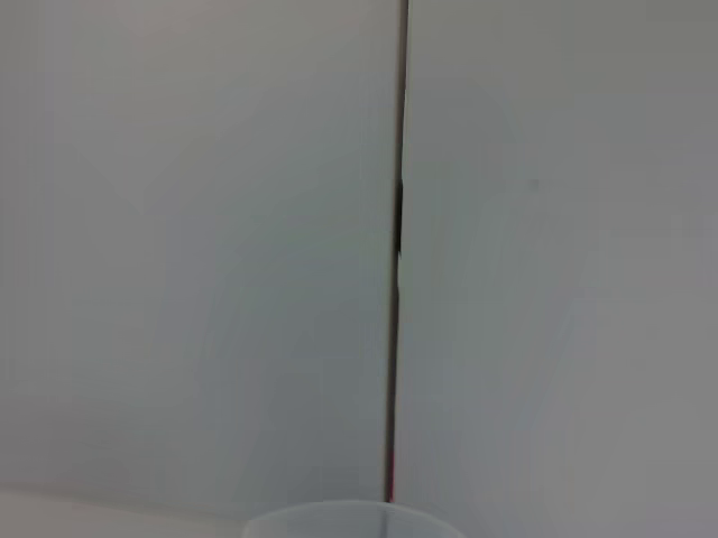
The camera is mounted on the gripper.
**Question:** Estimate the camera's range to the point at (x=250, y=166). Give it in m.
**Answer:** Looks like 0.420 m.

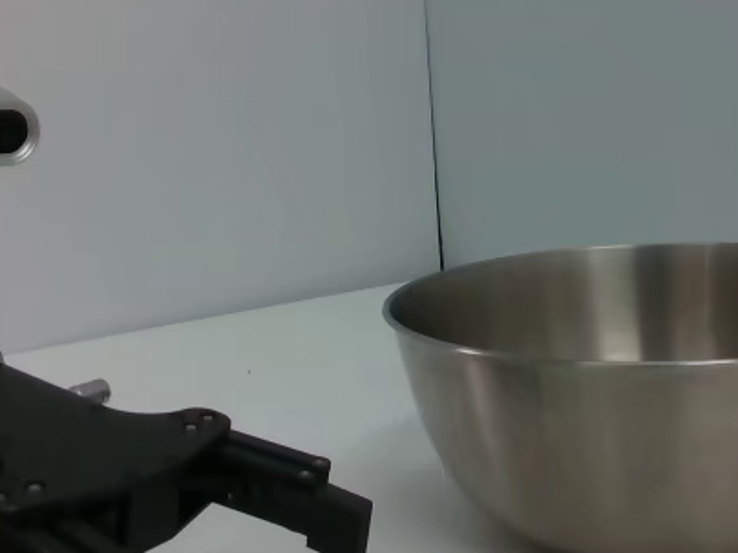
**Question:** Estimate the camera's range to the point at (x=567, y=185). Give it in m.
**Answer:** Looks like 0.779 m.

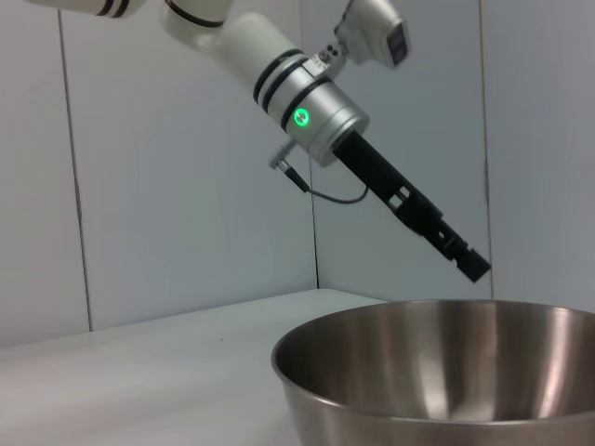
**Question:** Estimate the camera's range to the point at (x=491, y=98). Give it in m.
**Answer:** Looks like 0.621 m.

